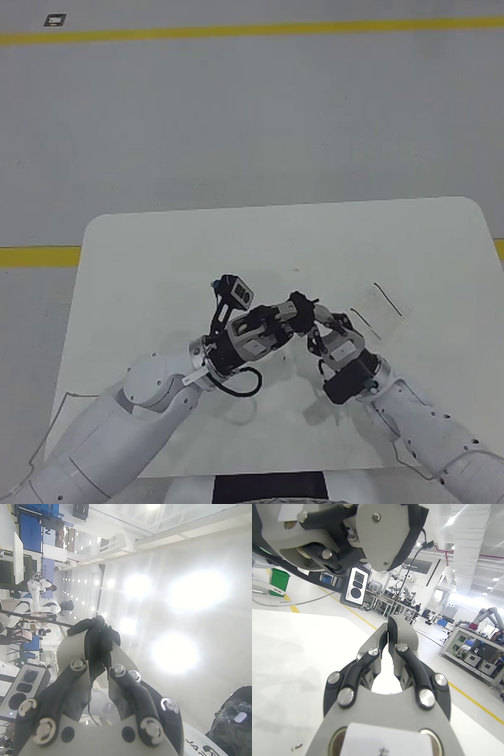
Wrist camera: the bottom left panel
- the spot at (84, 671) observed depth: 86 millimetres
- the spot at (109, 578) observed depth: 6224 millimetres
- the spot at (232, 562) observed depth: 3577 millimetres
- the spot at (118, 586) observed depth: 5958 millimetres
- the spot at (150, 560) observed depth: 5105 millimetres
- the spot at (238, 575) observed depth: 3479 millimetres
